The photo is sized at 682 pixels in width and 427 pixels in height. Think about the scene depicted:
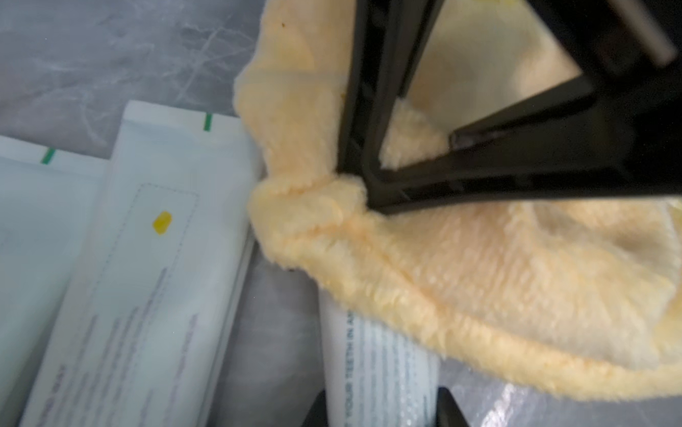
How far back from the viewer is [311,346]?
0.10 m

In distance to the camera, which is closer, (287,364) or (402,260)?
(402,260)

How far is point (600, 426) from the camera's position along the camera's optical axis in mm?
93

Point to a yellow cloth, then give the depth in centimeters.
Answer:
[515,295], 6.7 centimeters

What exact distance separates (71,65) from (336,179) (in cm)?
10.2

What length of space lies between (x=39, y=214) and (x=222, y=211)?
0.167 feet

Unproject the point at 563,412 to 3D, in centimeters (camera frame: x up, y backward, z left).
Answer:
(-5.6, -9.4, -6.7)

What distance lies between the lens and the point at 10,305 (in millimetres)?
102

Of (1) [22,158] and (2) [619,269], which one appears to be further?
(1) [22,158]

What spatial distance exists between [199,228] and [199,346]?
3.1cm

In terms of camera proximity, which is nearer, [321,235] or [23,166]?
[321,235]

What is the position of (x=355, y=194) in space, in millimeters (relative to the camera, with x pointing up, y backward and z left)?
(4, -79, -4)

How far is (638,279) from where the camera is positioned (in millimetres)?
70

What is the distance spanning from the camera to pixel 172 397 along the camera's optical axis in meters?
0.10

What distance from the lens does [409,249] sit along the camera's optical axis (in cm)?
7.8

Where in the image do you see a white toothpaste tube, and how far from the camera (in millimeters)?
(379,370), 78 millimeters

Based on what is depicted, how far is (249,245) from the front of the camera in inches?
4.24

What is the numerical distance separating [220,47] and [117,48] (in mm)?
33

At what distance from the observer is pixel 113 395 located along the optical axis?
0.301ft
